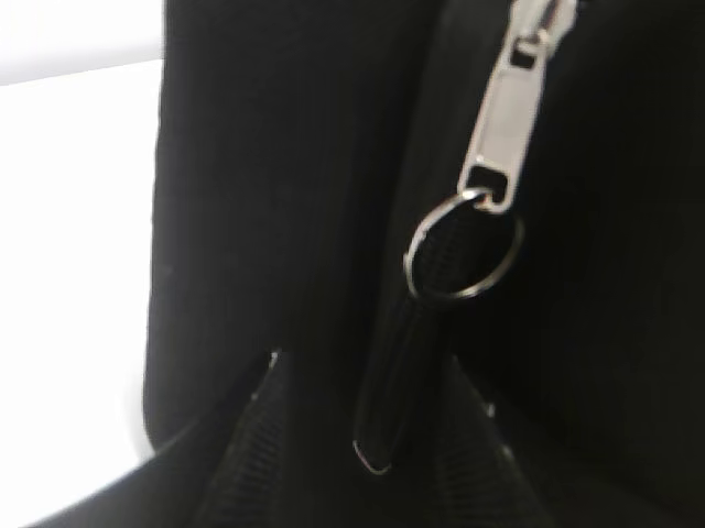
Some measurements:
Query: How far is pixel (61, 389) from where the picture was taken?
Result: Roughly 0.206 m from the viewpoint.
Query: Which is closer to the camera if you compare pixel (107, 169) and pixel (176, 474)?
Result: Pixel (176, 474) sits closer.
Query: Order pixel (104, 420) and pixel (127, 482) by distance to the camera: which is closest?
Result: I'd say pixel (127, 482).
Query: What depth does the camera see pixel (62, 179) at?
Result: 0.304 m or so.
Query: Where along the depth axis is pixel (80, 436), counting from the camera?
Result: That's 0.193 m.
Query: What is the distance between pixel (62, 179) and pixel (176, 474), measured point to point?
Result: Looks like 0.279 m.
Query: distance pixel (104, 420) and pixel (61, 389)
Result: 0.023 m or so.
